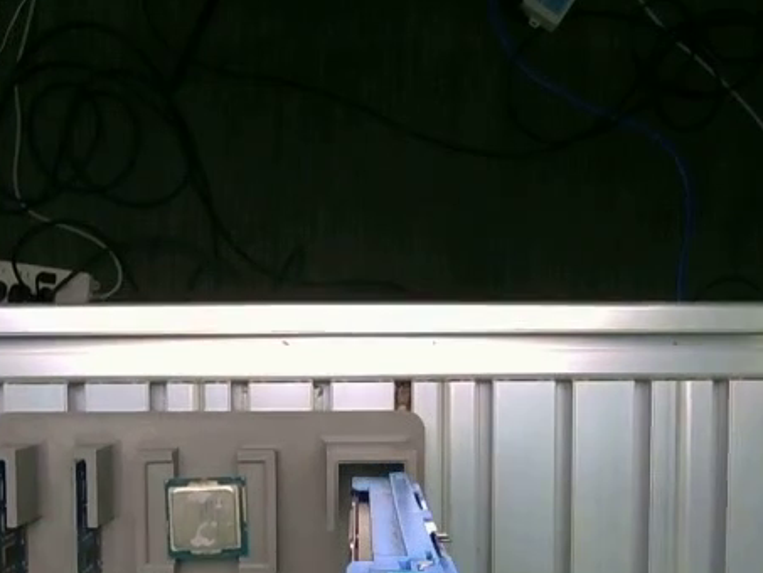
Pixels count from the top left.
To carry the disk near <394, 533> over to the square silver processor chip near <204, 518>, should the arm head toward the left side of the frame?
yes
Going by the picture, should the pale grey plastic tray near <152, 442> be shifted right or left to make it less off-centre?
right
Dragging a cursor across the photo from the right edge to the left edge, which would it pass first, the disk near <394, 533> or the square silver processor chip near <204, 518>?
the disk
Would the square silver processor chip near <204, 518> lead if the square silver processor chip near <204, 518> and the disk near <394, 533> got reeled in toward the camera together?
no
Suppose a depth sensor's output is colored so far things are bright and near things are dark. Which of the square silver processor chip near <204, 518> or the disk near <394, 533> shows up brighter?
the square silver processor chip
